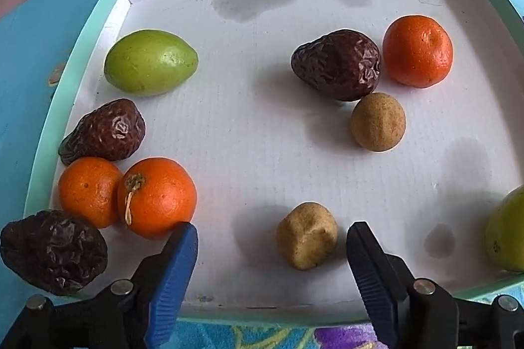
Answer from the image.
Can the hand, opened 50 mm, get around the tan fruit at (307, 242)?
yes
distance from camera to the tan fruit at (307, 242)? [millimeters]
approximately 110 mm
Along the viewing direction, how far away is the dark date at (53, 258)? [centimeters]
approximately 9.1 cm
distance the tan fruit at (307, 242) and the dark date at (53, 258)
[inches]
approximately 3.9 in
